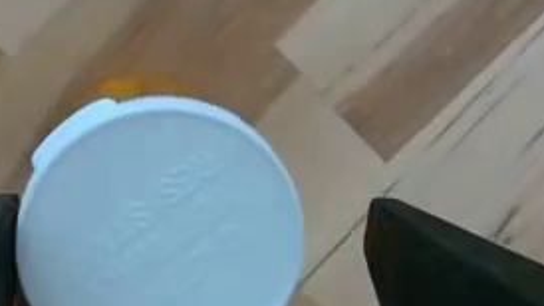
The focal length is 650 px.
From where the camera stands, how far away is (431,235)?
95 mm

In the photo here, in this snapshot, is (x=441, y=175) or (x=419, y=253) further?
(x=441, y=175)

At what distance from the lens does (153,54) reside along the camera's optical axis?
14.4 cm

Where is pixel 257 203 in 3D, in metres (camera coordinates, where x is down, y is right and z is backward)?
(0.007, -0.002, -0.096)

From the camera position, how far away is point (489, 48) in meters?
0.165

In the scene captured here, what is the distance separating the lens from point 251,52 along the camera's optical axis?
150mm

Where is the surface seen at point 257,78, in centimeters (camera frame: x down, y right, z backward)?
(-1.7, -0.4, -15.2)

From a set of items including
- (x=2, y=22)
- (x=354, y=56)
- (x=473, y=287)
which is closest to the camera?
(x=473, y=287)

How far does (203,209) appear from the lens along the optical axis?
9.4 centimetres

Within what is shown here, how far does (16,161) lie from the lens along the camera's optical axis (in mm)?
141

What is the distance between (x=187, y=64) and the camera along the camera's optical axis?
146mm

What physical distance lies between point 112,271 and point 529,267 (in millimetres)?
54

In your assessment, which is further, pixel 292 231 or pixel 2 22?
pixel 2 22

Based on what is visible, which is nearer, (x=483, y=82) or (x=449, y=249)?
(x=449, y=249)

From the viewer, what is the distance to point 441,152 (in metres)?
0.168

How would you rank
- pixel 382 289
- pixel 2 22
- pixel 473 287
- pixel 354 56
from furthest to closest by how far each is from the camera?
pixel 354 56 > pixel 2 22 > pixel 382 289 > pixel 473 287

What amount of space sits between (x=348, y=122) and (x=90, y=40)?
0.064 m

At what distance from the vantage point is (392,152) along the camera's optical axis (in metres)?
0.165

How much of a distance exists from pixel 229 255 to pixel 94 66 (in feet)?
0.216

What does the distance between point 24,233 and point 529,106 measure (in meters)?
0.130

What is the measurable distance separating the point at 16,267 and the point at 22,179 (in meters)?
0.051

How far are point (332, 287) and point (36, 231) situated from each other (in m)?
0.096

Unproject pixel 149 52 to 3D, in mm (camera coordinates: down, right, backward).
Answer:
(-23, -28, -144)
